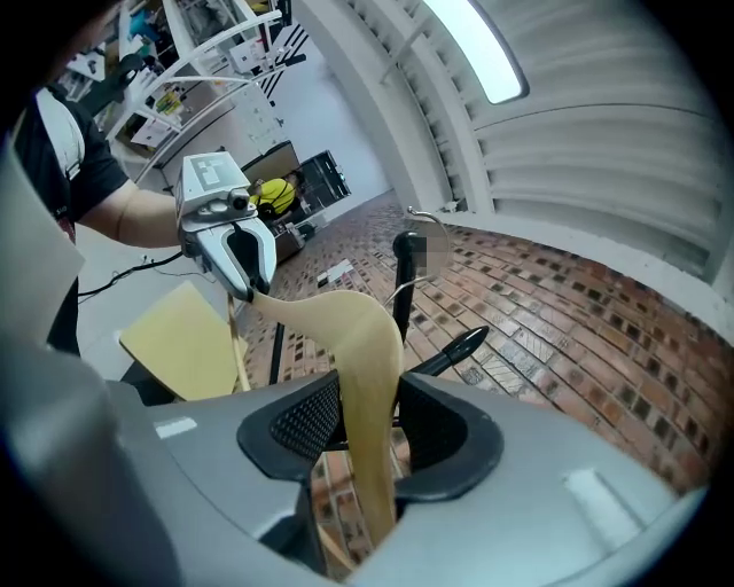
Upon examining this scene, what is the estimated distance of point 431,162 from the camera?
1321mm

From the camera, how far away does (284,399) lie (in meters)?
0.068

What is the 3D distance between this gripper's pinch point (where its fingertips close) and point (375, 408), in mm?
28

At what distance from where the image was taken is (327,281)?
4.393 ft

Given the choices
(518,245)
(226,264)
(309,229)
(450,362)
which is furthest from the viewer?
(309,229)

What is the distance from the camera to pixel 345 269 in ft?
4.443

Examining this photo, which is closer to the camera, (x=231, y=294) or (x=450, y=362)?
(x=231, y=294)

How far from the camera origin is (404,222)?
5.496 feet

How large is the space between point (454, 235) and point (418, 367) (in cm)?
104.5

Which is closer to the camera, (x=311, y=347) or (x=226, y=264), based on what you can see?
(x=226, y=264)

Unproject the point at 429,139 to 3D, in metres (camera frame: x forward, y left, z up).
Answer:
(1.212, -0.517, 1.348)

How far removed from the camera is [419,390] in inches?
3.35

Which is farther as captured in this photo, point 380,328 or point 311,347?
point 311,347

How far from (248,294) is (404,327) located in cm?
16.2

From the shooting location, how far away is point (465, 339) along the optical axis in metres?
0.199

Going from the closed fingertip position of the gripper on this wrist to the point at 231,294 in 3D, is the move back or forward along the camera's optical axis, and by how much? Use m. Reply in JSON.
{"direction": "forward", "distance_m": 0.055}

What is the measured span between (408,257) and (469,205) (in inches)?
58.56

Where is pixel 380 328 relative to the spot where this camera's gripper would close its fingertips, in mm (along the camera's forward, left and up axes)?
(6, -13, 28)

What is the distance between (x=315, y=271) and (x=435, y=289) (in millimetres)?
1294

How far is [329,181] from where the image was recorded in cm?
384.0

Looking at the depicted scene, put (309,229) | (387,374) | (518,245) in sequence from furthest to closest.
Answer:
1. (309,229)
2. (518,245)
3. (387,374)

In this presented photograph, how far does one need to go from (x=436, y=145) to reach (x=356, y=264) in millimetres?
1330

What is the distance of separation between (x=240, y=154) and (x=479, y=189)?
2727 millimetres

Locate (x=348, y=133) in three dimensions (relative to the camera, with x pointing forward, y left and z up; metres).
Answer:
(3.430, 0.587, 3.915)

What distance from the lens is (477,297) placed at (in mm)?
571

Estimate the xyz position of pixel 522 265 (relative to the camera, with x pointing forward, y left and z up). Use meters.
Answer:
(0.568, -0.613, 0.100)

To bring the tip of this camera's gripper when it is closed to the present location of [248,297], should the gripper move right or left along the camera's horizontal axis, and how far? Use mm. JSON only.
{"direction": "left", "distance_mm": 124}
